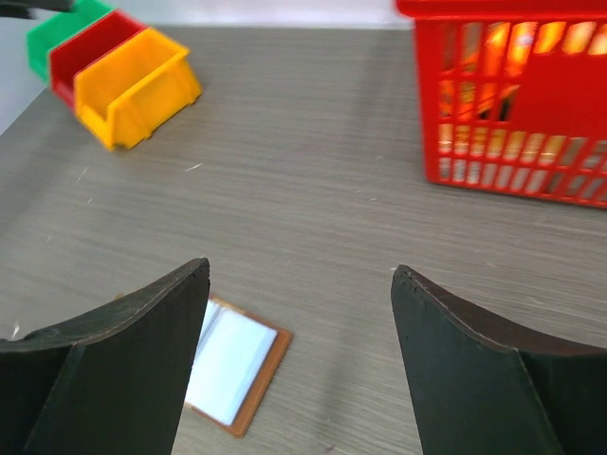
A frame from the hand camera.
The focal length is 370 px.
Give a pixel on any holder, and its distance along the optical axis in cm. (252, 396), 33.9cm
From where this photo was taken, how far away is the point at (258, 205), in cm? roughly 45.7cm
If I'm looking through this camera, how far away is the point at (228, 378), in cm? roughly 35.0cm
